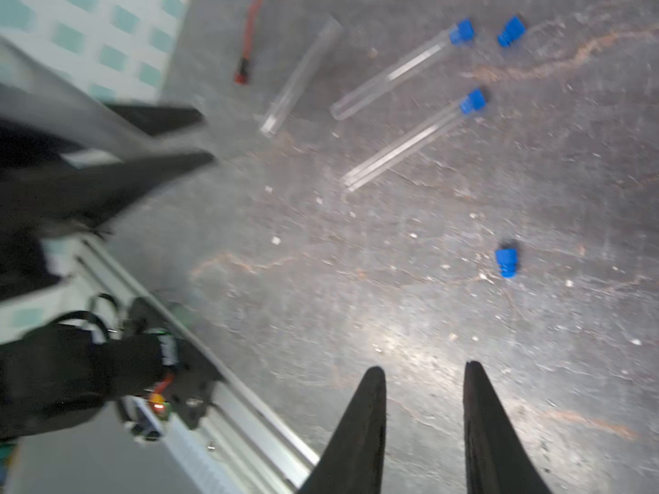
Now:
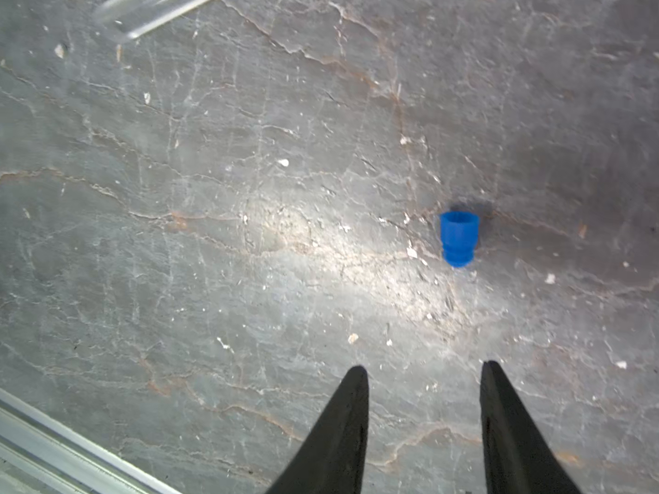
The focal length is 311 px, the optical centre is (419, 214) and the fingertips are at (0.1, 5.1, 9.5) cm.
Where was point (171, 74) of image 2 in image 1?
[364, 202]
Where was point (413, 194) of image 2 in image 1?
[480, 242]
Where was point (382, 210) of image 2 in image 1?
[464, 254]
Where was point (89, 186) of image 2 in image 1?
[320, 260]
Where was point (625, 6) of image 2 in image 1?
[572, 137]
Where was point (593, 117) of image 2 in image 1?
[570, 189]
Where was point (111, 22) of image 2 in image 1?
[343, 185]
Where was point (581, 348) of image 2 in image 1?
[603, 331]
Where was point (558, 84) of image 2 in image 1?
[547, 176]
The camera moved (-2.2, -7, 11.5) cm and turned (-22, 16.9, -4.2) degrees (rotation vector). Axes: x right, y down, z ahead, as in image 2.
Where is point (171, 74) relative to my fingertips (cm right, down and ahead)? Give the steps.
Same point in image 1: (364, 202)
Lens distortion: small
Corrected for the turn = (364, 202) rotated by (22, -16.9, 4.2) degrees = (254, 55)
Shift in x = 254 − 171 = 83 px
Pixels from centre = 254 − 419 = -165 px
Depth = (focal length × move right − pixels from centre × move ahead) / shift = (311 × (-2.2) − (-165) × 11.5) / 83 = (-684.2 − (-1897.5)) / 83 = 1213.3 / 83 = 14.6 cm
Right of the camera ≈ -11.7 cm
Down from the camera ≈ -6.2 cm
Offset = (right, down, depth) − fingertips = (-11.7, -6.2, 14.6) − (0.1, 5.1, 9.5) = (-11.8, -11.3, 5.1) cm
If I closed now, would that point be between the fingertips? no
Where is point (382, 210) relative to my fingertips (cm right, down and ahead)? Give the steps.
Same point in image 1: (464, 254)
Lens distortion: small, but non-square pixels can throw off triangulation
Depth ≈ 14.5 cm
Right of the camera = (x − centre x) × depth / focal length = (382 − 419) × 14.5 / 311 = -1.7 cm
Down from the camera = (y − centre y) × depth / focal length = (210 − 214) × 14.5 / 311 = -0.2 cm
Offset = (right, down, depth) − fingertips = (-1.7, -0.2, 14.5) − (0.1, 5.1, 9.5) = (-1.8, -5.3, 5.0) cm
If I closed now, would that point be between the fingertips? no
